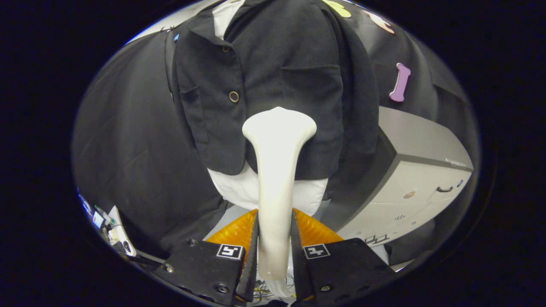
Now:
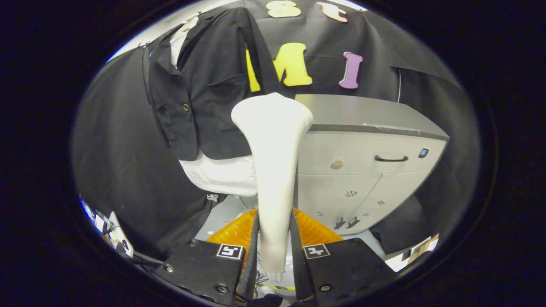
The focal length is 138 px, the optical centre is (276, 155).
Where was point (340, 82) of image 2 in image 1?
[390, 94]
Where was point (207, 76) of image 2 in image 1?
[282, 55]
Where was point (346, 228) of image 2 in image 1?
[372, 243]
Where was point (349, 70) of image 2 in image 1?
[400, 83]
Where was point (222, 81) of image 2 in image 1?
[310, 68]
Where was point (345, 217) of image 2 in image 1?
[377, 235]
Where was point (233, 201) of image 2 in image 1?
hidden
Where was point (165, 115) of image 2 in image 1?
[194, 105]
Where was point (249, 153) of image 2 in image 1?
[326, 177]
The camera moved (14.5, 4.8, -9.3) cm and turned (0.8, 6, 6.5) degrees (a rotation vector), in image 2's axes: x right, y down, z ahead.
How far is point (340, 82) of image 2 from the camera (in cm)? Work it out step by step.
In image 1: (390, 94)
Lens distortion: too large to triangulate
Depth ≈ 62.9 cm
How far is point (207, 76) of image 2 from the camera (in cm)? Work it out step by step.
In image 1: (282, 55)
Lens distortion: too large to triangulate
Depth ≈ 25.3 cm
